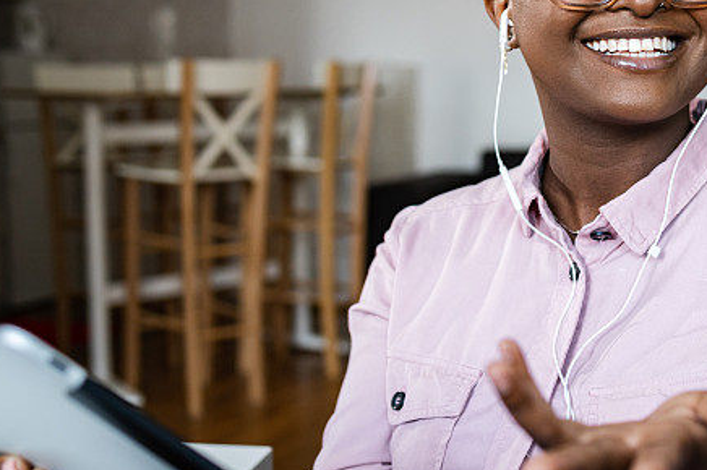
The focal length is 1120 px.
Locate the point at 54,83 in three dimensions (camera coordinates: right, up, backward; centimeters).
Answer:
(-95, 49, -368)

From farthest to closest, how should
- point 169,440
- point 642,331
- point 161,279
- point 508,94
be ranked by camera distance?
point 508,94, point 161,279, point 642,331, point 169,440

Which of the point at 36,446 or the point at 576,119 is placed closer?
the point at 36,446

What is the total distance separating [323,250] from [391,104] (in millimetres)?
1202

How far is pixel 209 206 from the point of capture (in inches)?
163

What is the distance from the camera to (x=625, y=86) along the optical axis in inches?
37.1

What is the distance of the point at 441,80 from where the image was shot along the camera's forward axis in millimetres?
5188

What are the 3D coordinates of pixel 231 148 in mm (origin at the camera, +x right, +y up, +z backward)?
(-400, 287, -3737)

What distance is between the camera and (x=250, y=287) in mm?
3842

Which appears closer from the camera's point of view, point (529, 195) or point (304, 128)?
point (529, 195)

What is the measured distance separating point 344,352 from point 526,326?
11.9 feet

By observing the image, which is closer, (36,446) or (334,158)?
(36,446)

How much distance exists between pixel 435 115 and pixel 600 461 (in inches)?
187

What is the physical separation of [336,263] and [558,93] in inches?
176

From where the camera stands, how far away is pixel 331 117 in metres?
3.92

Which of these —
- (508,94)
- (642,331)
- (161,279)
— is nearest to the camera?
(642,331)

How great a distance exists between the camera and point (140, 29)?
5.83 metres

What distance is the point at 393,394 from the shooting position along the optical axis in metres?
1.07

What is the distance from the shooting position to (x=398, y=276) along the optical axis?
3.65ft

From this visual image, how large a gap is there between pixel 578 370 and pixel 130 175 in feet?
10.0

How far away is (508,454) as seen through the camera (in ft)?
3.17

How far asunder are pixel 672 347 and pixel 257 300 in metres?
3.00

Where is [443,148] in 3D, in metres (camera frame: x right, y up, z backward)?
(0.42, 0.41, -5.24)
